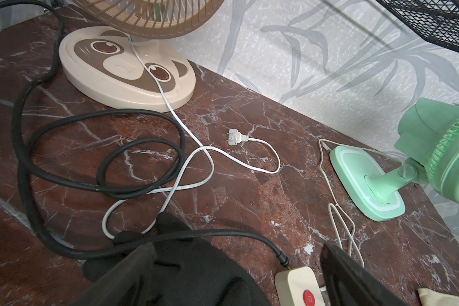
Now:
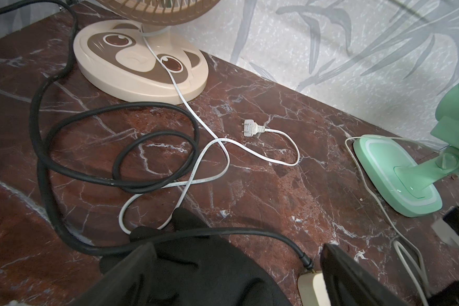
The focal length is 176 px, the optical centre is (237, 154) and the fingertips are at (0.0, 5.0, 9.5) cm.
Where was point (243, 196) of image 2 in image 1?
[226, 202]
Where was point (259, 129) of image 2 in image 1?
[243, 138]
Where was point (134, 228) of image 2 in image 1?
[117, 233]
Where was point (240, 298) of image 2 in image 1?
[221, 296]
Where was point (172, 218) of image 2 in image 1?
[156, 223]
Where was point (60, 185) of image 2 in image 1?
[41, 190]
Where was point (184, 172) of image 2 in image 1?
[169, 179]
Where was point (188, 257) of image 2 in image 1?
[171, 259]
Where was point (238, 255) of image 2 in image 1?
[220, 257]
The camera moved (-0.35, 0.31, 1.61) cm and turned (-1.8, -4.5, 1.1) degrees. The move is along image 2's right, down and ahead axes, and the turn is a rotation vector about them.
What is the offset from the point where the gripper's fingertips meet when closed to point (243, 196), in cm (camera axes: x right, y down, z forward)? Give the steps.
In image 1: (226, 202)
Lens distortion: small
Without the rotation = (226, 202) rotated by (1.8, 4.5, -1.1) degrees = (241, 196)
Disparity in x = 241 - 243 = -2 px, too small to triangulate
Depth by eye ~ 25.4 cm
Right of the camera ~ 0.9 cm
Down from the camera ~ 5.8 cm
Offset = (right, down, depth) - fingertips = (0.9, 5.8, 25.4) - (0.0, 5.0, 9.5) = (0.9, 0.8, 15.9) cm
If I closed now, would that point be between the fingertips? no
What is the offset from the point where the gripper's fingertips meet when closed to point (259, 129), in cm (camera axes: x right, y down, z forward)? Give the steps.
In image 1: (243, 138)
Lens distortion: small
Without the rotation = (243, 138) rotated by (1.8, 4.5, -1.1) degrees = (257, 132)
Disparity in y = 132 - 129 = 3 px, too small to triangulate
Depth by eye ~ 33.3 cm
Right of the camera ~ 4.2 cm
Down from the camera ~ -4.4 cm
Offset = (right, down, depth) - fingertips = (4.2, -4.4, 33.3) - (0.0, 5.0, 9.5) = (4.2, -9.4, 23.8) cm
If I closed now, would that point be between the fingertips? no
